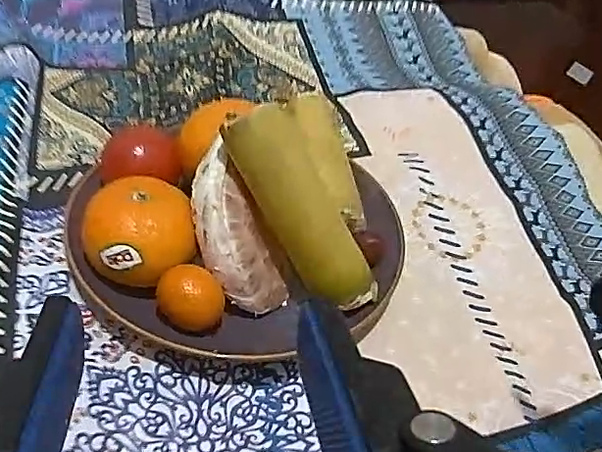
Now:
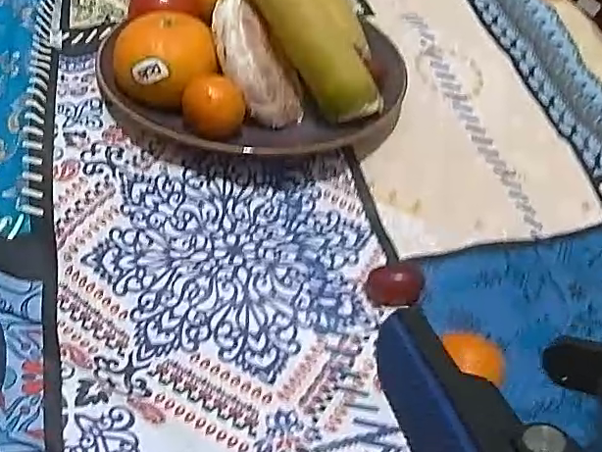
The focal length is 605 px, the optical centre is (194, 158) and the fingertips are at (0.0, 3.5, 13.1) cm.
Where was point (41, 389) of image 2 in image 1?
out of view
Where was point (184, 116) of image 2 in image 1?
[158, 303]
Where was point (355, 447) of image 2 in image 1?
out of view
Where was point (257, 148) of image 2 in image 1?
[236, 354]
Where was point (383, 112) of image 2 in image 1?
[378, 300]
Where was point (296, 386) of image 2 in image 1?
out of view
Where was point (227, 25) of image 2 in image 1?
[209, 204]
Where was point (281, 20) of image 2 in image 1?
[269, 198]
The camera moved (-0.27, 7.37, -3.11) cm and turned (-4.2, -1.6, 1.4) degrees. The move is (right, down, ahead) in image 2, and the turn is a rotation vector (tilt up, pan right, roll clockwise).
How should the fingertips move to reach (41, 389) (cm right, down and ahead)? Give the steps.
In image 1: out of view, so can't triangulate
Depth ≈ 22.1 cm
Right of the camera ≈ -6.0 cm
Down from the camera ≈ 9.1 cm
Offset = (right, down, depth) - fingertips = (-6.0, 9.1, 22.1) - (0.0, 3.5, 13.1) = (-6.0, 5.6, 9.0) cm
Would closing now pinch that exact spot? no
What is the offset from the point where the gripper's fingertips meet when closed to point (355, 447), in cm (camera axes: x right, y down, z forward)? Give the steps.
In image 1: out of view, so can't triangulate
Depth ≈ 21.2 cm
Right of the camera ≈ 6.3 cm
Down from the camera ≈ 11.3 cm
Offset = (right, down, depth) - fingertips = (6.3, 11.3, 21.2) - (0.0, 3.5, 13.1) = (6.3, 7.8, 8.1) cm
Would closing now pinch that exact spot? no
